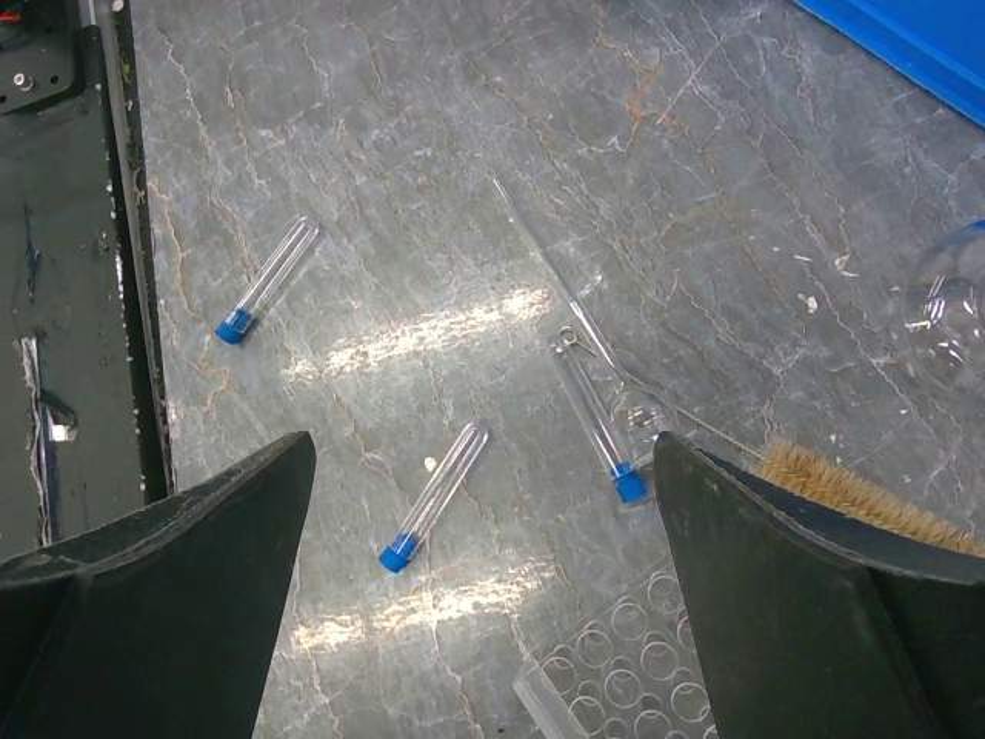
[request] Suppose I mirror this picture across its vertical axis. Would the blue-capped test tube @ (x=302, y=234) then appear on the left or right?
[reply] right
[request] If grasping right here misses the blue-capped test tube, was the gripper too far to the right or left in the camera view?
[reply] right
